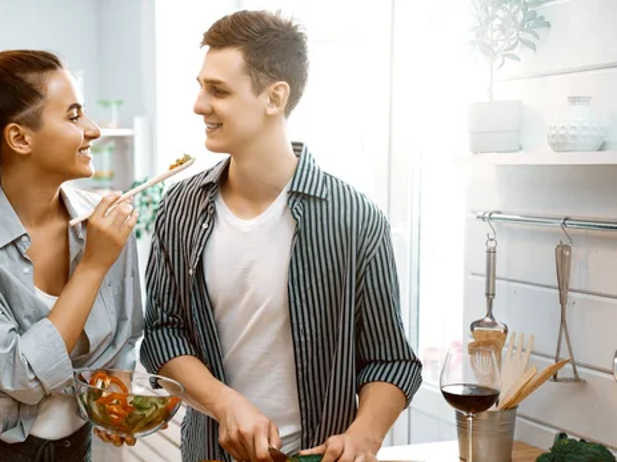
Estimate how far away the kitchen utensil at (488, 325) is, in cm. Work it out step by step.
Edges: (489, 212), (488, 346)
Physical span across the line of sight ~ 31.8 cm
Span in the image = sqrt((489 - 488)**2 + (346 - 212)**2) = 134 px
Focal length ~ 1000 px
Distance = focal length * physical span / span in the image = 1000 * 31.8 / 134 = 237.3 cm
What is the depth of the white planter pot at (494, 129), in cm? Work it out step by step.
Edges: (467, 126), (520, 126)
Physical span across the line of sight ~ 12.4 cm
Span in the image = 520 - 467 = 53 px
Distance = focal length * physical span / span in the image = 1000 * 12.4 / 53 = 234.0 cm
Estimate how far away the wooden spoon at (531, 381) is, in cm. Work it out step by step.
Edges: (501, 409), (562, 359)
Physical span across the line of sight ~ 17.3 cm
Span in the image = sqrt((562 - 501)**2 + (409 - 359)**2) = 79 px
Distance = focal length * physical span / span in the image = 1000 * 17.3 / 79 = 219.0 cm
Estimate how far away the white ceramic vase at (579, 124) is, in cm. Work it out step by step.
Edges: (546, 134), (605, 134)
Physical span across the line of sight ~ 12.0 cm
Span in the image = 605 - 546 = 59 px
Distance = focal length * physical span / span in the image = 1000 * 12.0 / 59 = 203.4 cm
